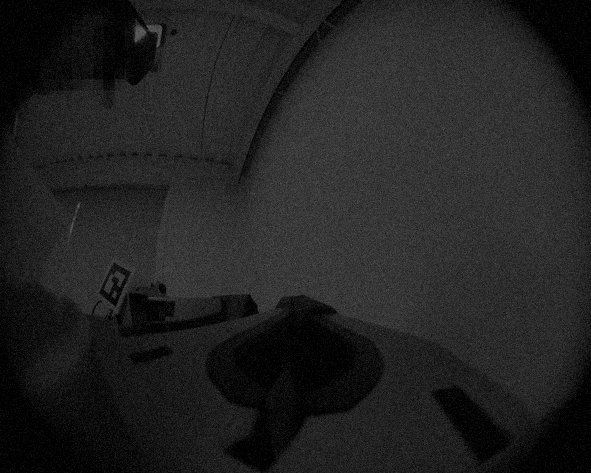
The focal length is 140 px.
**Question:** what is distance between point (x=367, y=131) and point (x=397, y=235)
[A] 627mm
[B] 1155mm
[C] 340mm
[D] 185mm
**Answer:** C

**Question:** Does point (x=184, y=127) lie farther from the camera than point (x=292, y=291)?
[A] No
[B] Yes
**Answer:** B

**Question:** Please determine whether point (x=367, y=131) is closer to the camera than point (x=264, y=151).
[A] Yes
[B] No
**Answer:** A

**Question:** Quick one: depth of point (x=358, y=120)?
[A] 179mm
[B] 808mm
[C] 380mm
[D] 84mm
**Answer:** C

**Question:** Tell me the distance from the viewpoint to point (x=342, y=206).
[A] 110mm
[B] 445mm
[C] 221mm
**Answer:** B

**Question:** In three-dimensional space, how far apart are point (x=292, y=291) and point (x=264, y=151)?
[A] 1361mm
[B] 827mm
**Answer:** A

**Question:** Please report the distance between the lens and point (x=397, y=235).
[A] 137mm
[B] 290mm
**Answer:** B

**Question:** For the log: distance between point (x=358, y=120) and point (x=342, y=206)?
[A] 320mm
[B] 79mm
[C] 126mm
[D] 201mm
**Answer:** A

